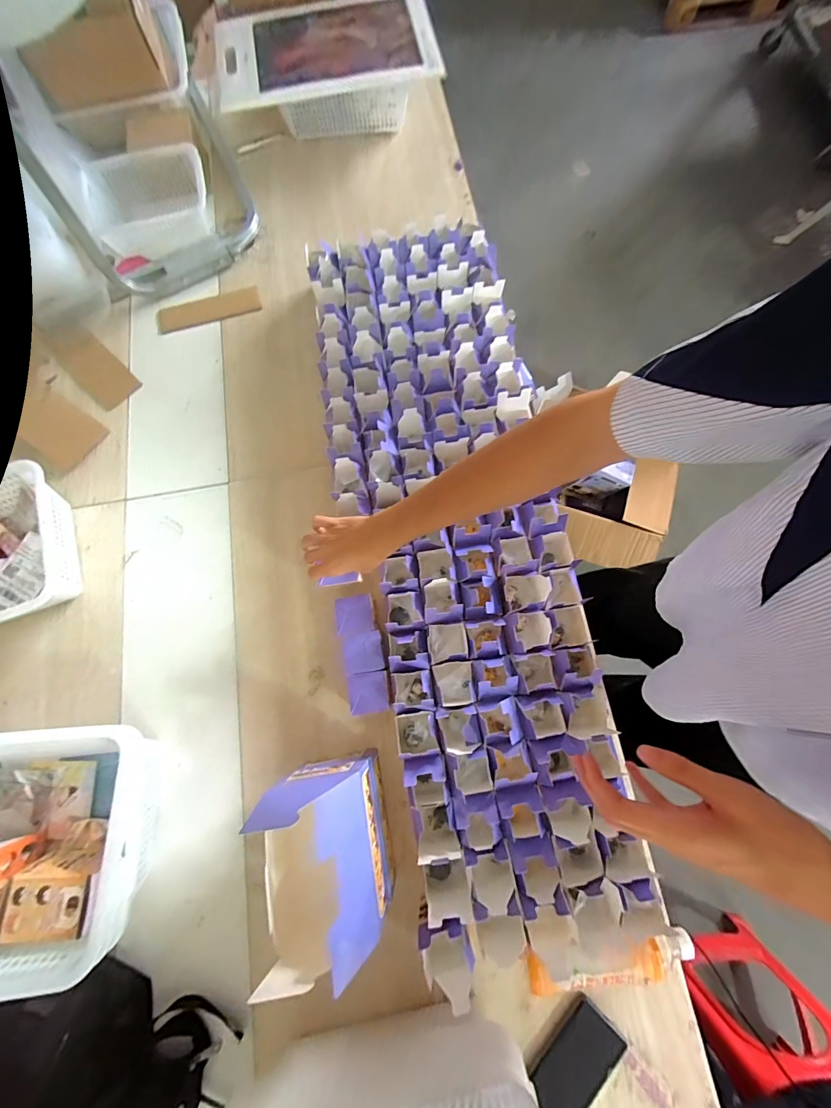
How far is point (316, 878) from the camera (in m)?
0.427
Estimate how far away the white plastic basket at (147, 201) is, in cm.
87.7
